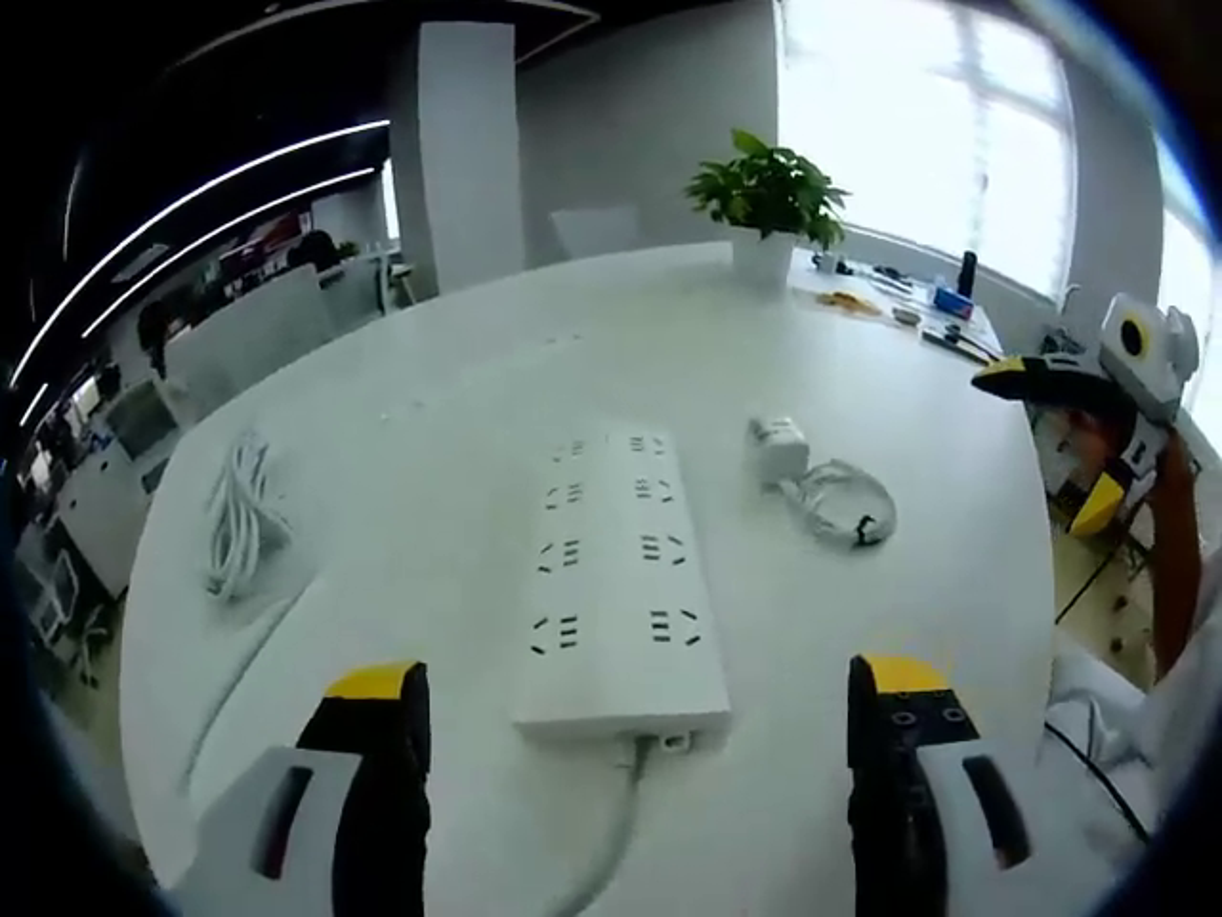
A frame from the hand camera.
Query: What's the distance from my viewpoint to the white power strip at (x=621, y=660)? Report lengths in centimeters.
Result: approximately 15.0 centimeters
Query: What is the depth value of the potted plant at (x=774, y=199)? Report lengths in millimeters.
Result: approximately 650 millimeters
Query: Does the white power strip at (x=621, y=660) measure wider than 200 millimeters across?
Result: no
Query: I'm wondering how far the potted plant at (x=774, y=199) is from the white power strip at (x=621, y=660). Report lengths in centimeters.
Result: approximately 86.6 centimeters
